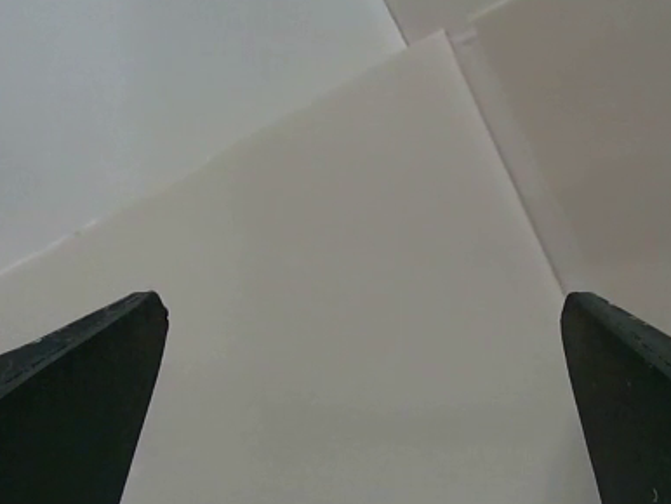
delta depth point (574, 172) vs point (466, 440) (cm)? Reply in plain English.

16.4 cm, approximately.

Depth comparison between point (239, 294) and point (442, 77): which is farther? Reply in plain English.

Point (442, 77), I'd say.

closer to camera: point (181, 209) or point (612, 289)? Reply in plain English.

Point (181, 209) sits closer.

